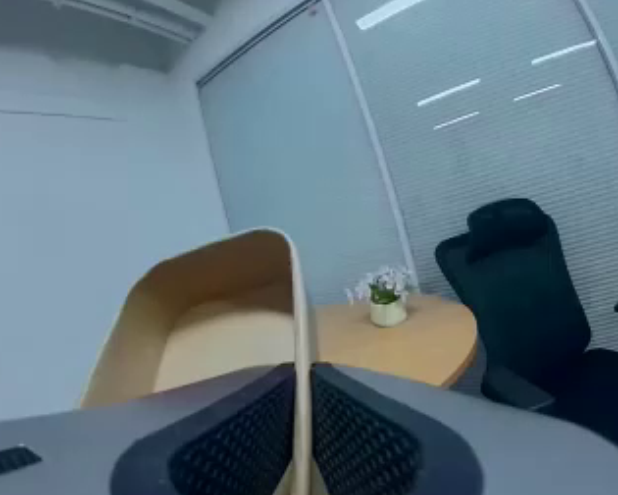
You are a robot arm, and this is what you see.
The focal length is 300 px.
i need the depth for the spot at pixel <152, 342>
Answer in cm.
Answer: 16.6 centimetres.
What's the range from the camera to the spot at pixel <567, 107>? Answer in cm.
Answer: 53.7 centimetres.
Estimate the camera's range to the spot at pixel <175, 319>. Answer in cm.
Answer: 18.0 centimetres.
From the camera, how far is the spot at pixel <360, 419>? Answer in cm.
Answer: 7.7 centimetres.
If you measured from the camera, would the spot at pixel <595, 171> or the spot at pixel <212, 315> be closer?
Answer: The spot at pixel <212, 315>.
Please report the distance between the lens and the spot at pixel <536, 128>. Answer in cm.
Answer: 59.7 centimetres.
